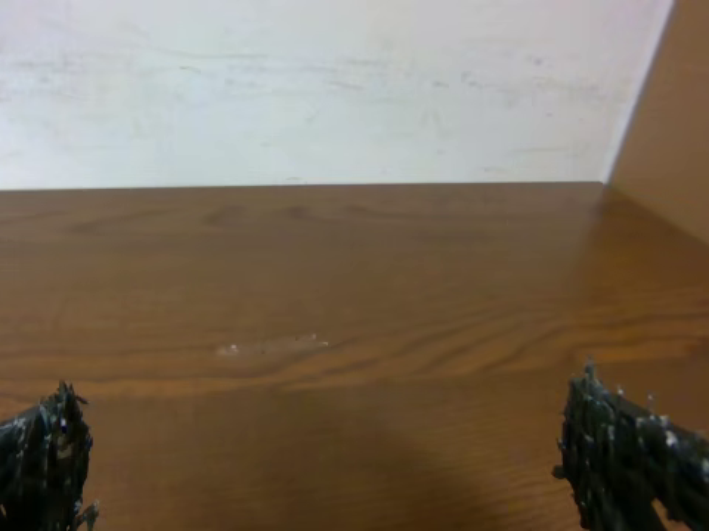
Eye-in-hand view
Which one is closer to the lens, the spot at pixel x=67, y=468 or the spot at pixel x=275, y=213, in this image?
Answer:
the spot at pixel x=67, y=468
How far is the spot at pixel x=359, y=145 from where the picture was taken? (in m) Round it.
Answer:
0.61 metres
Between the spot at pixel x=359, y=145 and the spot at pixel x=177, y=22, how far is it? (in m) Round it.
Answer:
0.25 metres
